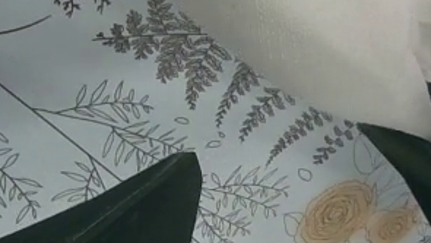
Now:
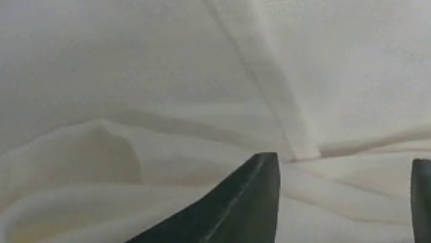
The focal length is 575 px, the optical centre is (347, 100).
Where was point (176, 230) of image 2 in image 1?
on the gripper
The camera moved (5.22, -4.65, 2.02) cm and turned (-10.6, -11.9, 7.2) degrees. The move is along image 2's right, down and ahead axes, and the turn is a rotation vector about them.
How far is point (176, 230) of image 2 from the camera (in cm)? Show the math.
In image 1: it moves with the camera, so can't triangulate
Depth by eye ≈ 9.3 cm
